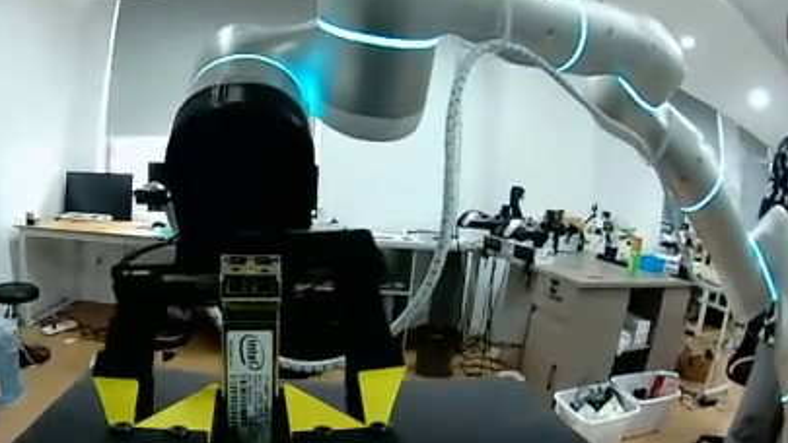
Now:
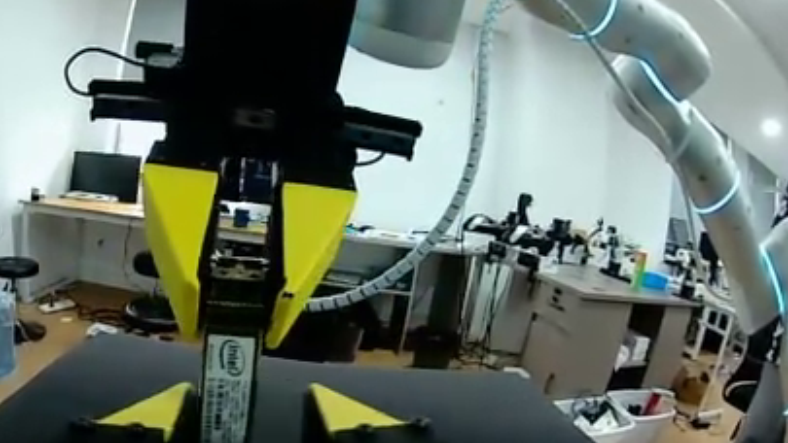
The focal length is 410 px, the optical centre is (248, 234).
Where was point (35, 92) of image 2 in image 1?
[24, 117]
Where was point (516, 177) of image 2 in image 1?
[506, 170]
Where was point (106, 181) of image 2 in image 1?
[99, 200]
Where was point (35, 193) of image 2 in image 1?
[30, 217]
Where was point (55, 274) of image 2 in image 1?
[55, 296]
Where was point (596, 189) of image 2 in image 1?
[587, 175]
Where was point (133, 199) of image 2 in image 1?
[127, 216]
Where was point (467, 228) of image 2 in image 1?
[461, 224]
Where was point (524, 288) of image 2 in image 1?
[521, 281]
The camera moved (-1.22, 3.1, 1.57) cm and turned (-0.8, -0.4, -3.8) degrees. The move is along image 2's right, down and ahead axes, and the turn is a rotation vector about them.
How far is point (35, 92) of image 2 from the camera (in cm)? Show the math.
Same point in image 1: (24, 117)
Lens distortion: too large to triangulate
Estimated depth ≈ 244.7 cm
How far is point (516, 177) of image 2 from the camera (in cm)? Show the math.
Same point in image 1: (506, 170)
Lens distortion: too large to triangulate
Estimated depth ≈ 255.4 cm
